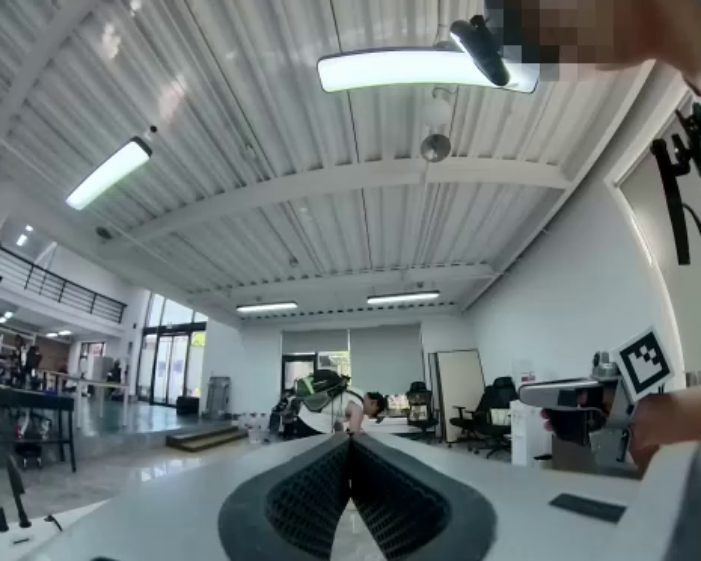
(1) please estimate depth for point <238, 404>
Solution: From the lens, point <238, 404> is about 436.1 cm away.
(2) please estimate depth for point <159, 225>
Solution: From the lens, point <159, 225> is about 210.0 cm away.
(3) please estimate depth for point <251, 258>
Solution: From the lens, point <251, 258> is about 316.5 cm away.
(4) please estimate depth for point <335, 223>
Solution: From the lens, point <335, 223> is about 260.5 cm away.
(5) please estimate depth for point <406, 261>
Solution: From the lens, point <406, 261> is about 341.6 cm away.
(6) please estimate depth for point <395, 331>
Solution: From the lens, point <395, 331> is about 509.0 cm away.
